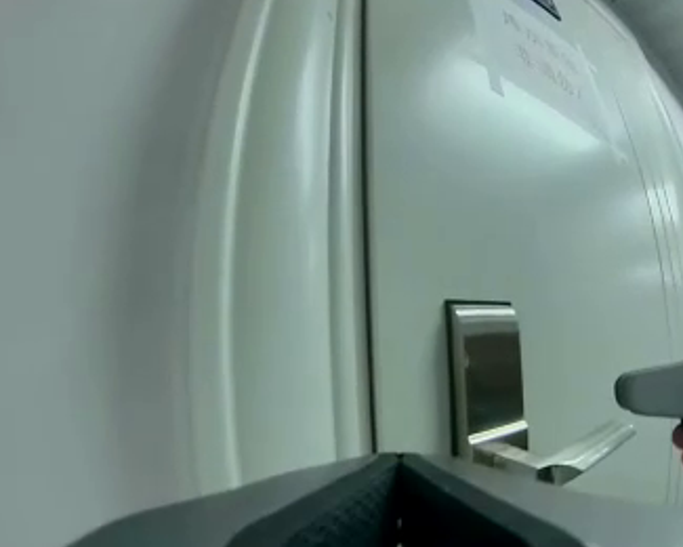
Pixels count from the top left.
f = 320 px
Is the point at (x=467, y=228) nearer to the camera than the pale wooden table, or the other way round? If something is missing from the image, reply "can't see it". can't see it
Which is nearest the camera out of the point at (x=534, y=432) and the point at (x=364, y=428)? point at (x=364, y=428)
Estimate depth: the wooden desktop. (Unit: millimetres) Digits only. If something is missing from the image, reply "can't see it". can't see it
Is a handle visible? Yes.
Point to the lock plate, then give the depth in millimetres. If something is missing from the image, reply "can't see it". (x=484, y=375), 208 mm
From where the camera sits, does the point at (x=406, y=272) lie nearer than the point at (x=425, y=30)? Yes.
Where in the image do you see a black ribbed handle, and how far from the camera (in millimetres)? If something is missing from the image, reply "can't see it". can't see it
